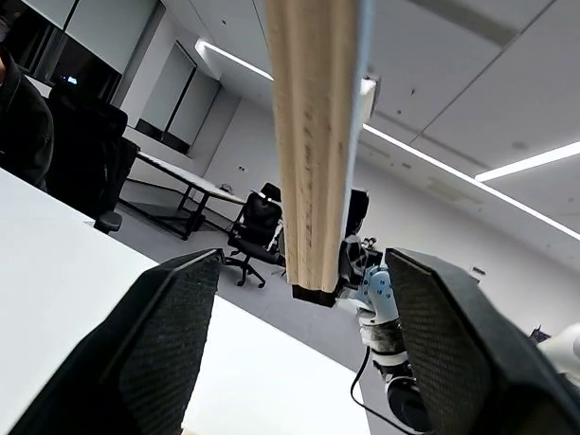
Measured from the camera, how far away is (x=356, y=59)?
0.369 ft

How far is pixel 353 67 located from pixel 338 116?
0.062 feet

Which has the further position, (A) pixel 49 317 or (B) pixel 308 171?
(A) pixel 49 317

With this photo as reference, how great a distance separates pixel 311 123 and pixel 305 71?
0.068 feet

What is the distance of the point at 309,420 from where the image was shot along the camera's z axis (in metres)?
0.426

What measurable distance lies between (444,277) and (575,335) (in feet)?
1.133

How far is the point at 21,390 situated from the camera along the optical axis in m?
0.264

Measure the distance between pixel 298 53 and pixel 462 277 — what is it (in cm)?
9.9

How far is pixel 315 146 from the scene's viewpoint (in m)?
0.137

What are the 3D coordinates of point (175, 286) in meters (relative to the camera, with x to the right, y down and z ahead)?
(-0.027, 0.017, 0.068)

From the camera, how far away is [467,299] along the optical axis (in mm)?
59

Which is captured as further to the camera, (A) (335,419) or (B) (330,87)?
(A) (335,419)

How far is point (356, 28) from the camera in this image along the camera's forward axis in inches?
4.18

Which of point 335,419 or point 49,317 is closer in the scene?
point 49,317

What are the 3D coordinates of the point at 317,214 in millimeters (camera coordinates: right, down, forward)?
(15, -1, 160)

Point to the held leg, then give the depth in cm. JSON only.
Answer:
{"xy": [316, 132], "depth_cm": 13.3}

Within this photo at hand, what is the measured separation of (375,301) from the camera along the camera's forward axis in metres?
0.330

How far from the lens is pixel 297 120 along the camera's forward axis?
133 millimetres
